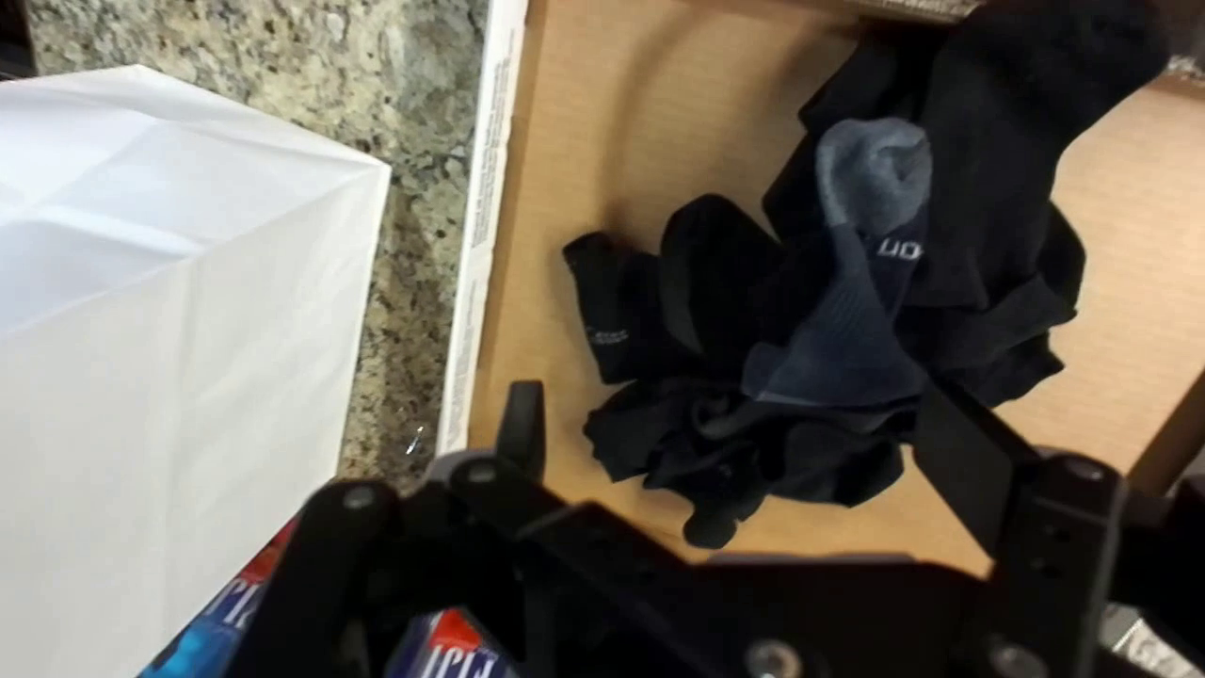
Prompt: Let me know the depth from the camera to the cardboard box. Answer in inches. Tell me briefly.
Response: 13.5 inches.

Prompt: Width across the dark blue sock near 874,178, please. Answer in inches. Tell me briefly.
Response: Maybe 1.6 inches.

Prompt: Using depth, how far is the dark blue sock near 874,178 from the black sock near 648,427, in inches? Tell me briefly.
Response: Approximately 6.9 inches.

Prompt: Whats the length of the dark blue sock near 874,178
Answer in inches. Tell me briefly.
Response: About 2.5 inches.

